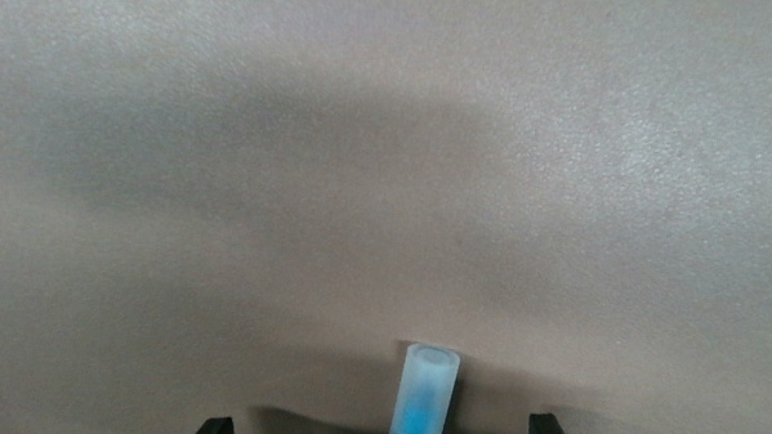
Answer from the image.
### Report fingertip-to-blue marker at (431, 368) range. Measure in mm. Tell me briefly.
Close to 35 millimetres.

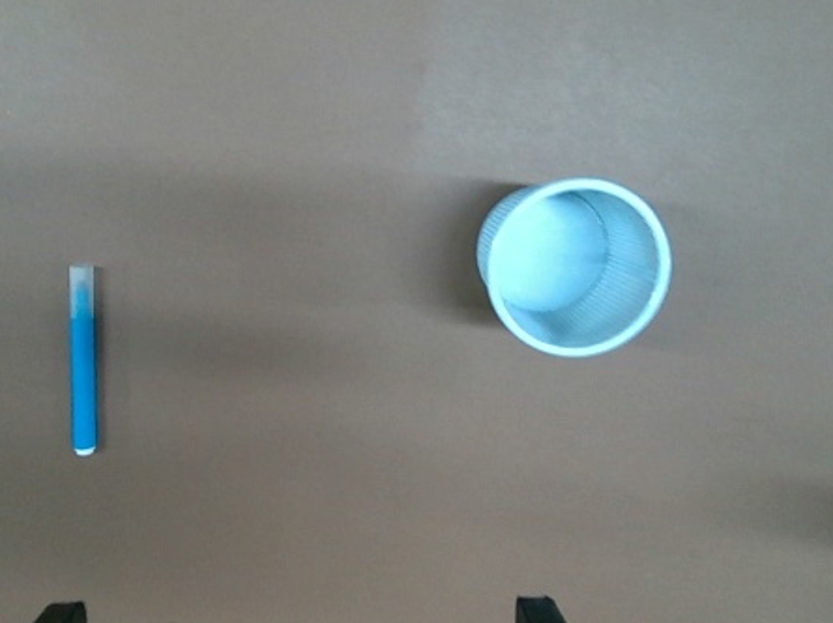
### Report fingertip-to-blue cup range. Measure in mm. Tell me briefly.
Close to 343 millimetres.

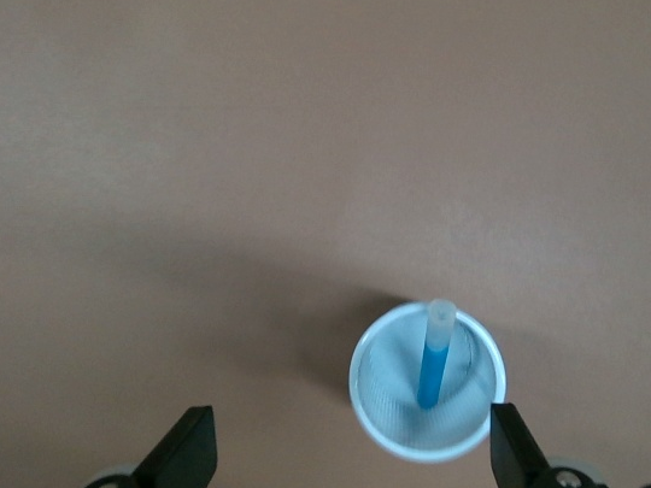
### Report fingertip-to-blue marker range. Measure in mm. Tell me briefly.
Close to 96 millimetres.

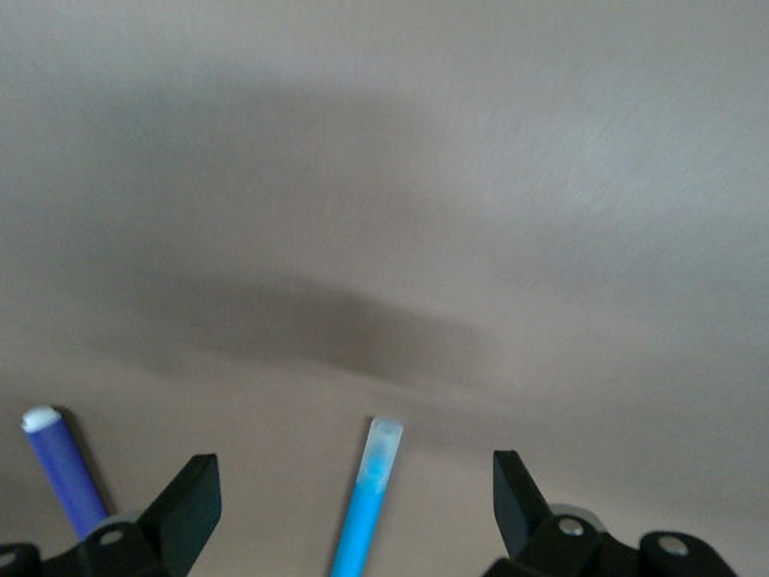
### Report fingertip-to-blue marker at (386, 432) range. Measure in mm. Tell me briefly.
Close to 61 millimetres.

